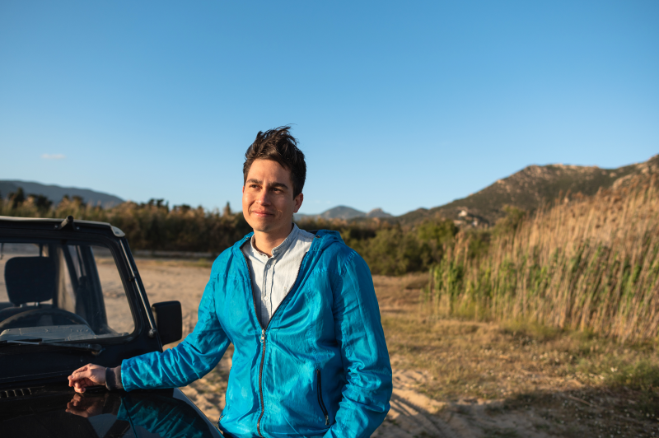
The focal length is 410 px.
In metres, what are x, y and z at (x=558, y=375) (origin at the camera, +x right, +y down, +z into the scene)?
(2.81, 1.93, 5.11)

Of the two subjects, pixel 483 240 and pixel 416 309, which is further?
pixel 483 240

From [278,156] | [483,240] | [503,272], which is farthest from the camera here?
[483,240]

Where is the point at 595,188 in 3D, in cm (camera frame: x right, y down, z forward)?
(2314, -261, 3600)

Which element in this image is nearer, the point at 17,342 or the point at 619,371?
the point at 17,342

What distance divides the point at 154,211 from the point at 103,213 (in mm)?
2217

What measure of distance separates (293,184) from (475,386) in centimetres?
409

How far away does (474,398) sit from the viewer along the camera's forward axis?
448 cm

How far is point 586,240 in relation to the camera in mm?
6949

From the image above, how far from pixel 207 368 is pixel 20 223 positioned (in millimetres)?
1200

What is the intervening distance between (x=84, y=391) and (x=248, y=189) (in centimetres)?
112

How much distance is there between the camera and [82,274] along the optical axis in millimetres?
2459

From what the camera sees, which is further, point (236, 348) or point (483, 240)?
point (483, 240)

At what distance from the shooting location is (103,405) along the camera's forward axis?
1676mm

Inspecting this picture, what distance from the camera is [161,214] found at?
19594 millimetres

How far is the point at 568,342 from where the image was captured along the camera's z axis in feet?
20.2

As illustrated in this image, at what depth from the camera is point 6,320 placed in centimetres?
203

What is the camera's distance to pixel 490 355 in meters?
5.86

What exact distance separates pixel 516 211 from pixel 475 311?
10.1m

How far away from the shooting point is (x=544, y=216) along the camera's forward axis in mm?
8148

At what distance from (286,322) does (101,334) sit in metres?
1.16

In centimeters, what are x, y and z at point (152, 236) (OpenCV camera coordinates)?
(-802, 80, 1881)

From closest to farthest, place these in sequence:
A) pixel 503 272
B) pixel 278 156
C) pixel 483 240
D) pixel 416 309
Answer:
pixel 278 156 → pixel 503 272 → pixel 416 309 → pixel 483 240
